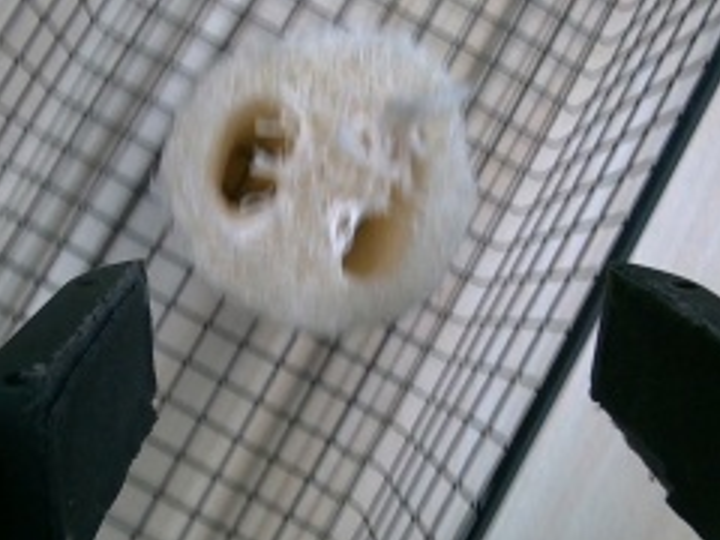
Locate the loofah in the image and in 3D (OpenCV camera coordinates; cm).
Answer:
(325, 196), at (-0.7, -1.4, 12.6)

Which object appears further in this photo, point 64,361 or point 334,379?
point 334,379

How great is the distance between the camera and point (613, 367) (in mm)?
99

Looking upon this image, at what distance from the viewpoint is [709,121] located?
0.740ft

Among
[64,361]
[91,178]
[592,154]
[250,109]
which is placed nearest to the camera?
[64,361]

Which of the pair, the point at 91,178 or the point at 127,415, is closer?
the point at 127,415

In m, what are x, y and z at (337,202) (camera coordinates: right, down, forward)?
(-0.005, -0.013, 0.126)

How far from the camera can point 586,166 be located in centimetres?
21.9

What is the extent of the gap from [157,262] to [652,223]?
16.1 centimetres

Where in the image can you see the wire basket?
(640, 184)

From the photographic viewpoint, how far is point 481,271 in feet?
0.696

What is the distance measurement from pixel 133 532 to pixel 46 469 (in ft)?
0.479

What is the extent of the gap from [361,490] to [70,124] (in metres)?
0.145

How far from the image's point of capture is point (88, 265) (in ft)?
0.641

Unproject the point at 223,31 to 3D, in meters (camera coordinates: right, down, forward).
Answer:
(-0.044, -0.076, 0.204)

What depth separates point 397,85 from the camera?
0.122 m

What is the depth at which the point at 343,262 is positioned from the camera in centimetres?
12.9

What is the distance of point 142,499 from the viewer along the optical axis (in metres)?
0.194

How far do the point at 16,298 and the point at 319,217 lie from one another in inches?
4.66
